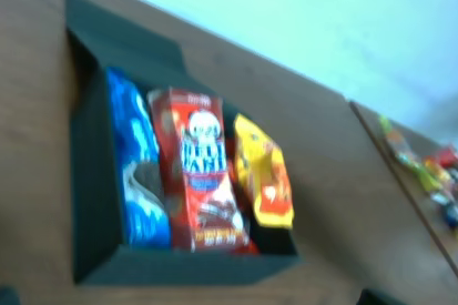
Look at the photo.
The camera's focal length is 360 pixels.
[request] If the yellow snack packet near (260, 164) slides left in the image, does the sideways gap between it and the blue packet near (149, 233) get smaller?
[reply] Yes.
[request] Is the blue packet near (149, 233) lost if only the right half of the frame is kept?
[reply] Yes.
